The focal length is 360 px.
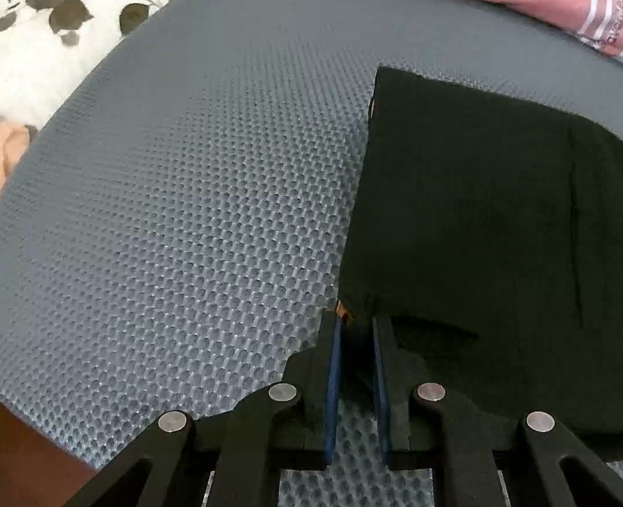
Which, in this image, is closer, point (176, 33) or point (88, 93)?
point (88, 93)

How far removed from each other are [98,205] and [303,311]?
12.9 centimetres

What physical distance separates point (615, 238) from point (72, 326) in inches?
10.50

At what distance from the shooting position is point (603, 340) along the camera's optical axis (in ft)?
0.379

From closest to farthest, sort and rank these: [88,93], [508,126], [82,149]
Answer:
[508,126]
[82,149]
[88,93]

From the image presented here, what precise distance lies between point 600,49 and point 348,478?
0.516 metres

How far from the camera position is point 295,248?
0.163 meters

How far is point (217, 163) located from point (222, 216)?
0.035 m

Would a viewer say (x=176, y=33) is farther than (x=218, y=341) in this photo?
Yes

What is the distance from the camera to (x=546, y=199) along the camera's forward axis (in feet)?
0.451

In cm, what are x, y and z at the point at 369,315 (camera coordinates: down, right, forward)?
(2.3, 2.1, 13.1)

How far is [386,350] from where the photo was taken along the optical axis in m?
0.096

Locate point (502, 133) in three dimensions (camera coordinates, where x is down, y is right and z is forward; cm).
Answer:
(-5.7, 9.0, 14.6)

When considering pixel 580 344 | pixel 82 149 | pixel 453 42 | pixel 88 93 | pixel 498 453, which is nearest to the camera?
pixel 498 453

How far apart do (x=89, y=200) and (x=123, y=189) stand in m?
0.023

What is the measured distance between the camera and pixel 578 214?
13.4 cm

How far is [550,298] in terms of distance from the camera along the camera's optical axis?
0.127 meters

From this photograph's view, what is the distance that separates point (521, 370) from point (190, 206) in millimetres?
168

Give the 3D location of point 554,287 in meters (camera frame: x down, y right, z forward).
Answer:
(0.016, 0.104, 0.128)

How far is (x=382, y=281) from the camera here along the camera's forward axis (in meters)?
0.137

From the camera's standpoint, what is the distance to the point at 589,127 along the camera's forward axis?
0.143m

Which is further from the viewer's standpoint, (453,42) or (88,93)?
(453,42)

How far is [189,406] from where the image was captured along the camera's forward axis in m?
0.127
